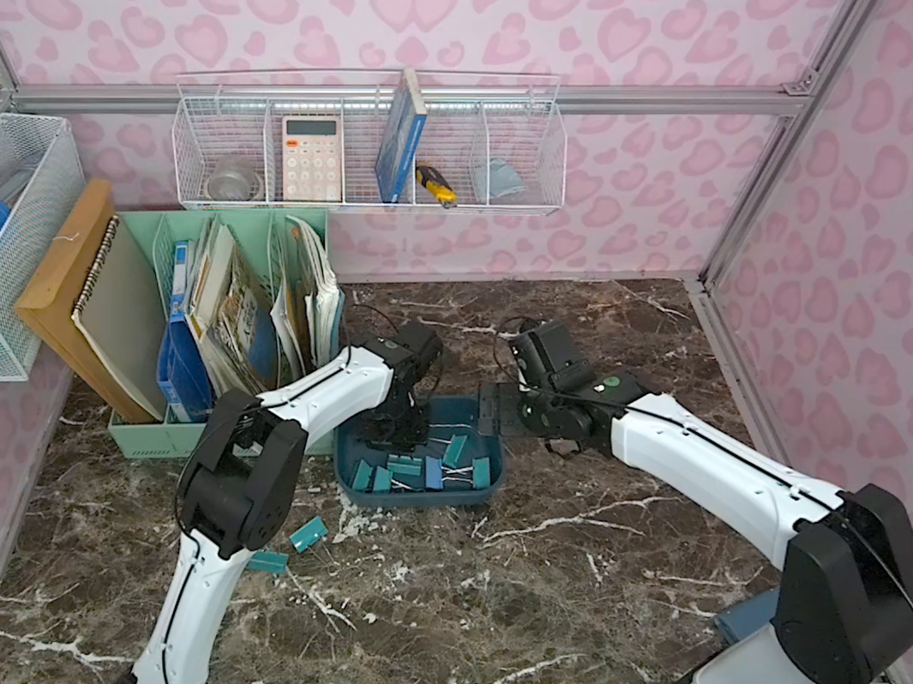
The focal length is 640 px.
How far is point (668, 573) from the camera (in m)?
0.88
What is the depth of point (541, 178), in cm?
103.1
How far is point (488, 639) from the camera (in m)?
0.82
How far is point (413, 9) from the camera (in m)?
0.90
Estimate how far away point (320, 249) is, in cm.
90.8
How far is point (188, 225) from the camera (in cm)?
95.7
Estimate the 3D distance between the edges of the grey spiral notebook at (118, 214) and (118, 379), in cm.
24.1
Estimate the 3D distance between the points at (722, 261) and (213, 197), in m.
0.94
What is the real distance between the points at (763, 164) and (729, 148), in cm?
6.3
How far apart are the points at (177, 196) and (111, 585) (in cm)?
54.5
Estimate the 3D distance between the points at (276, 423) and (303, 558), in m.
0.37
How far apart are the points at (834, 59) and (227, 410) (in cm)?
96.4
